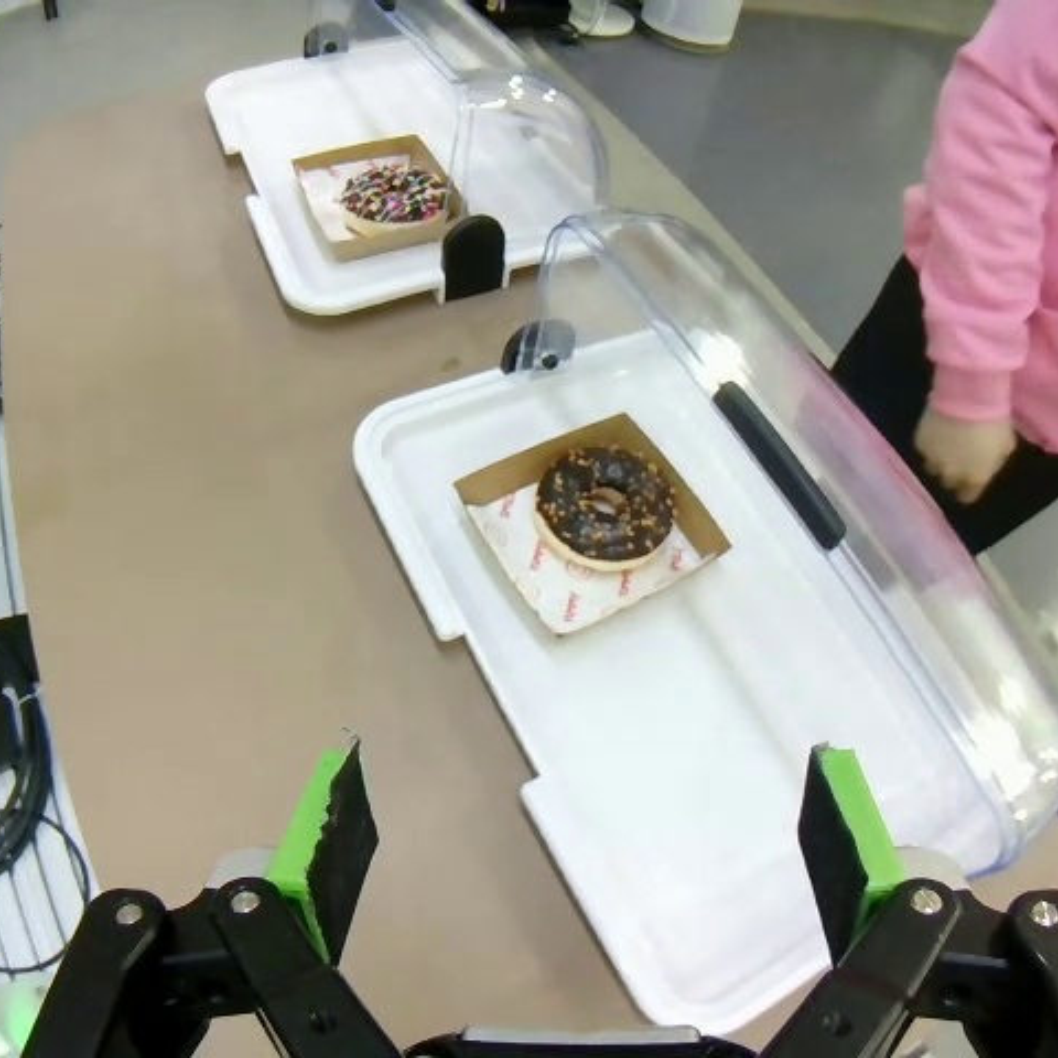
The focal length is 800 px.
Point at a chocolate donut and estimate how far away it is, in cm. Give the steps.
Position in the image: (605, 505)
Edge pixels: (536, 509), (673, 509)
Apparent size = 673 - 536 = 137 px
Physical size ≈ 9.1 cm
Depth = focal length · physical size / apparent size = 800 · 9.1 / 137 = 53.1 cm
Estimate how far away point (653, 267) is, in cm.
42.4
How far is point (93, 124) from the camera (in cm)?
72.1
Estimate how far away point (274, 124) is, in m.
0.733
